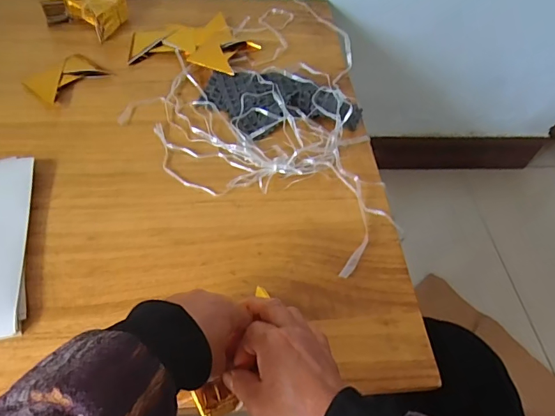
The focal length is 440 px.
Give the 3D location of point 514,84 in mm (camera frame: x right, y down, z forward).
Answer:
(541, -283, 1029)

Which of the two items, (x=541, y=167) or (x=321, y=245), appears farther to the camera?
(x=541, y=167)

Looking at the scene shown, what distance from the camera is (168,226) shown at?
1.609 feet

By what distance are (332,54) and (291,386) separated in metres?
0.537

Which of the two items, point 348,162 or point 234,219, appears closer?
point 234,219

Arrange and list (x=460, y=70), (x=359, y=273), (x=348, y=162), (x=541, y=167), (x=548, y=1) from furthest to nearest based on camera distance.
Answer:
(x=541, y=167), (x=460, y=70), (x=548, y=1), (x=348, y=162), (x=359, y=273)

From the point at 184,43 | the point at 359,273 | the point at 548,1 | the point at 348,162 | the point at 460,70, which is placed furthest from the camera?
the point at 460,70

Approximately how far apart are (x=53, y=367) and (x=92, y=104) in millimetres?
439

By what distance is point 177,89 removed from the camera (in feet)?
1.996

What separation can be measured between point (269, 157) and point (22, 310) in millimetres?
308

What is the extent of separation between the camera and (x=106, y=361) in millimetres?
233

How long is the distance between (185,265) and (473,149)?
0.935 m

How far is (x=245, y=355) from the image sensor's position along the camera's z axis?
1.192 ft

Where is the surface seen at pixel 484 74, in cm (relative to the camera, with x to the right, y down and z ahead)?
(47.5, -30.6, 103.1)

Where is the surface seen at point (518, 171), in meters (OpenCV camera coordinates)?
(0.653, -0.100, 1.223)

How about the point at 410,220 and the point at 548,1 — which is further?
the point at 410,220

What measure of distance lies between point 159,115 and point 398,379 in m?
0.422

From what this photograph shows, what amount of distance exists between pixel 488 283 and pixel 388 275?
0.651 metres

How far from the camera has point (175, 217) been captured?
0.497m

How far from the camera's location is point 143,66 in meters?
0.637

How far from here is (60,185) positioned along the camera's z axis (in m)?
0.503

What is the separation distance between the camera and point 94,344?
0.797 feet

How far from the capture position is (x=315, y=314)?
0.444 metres
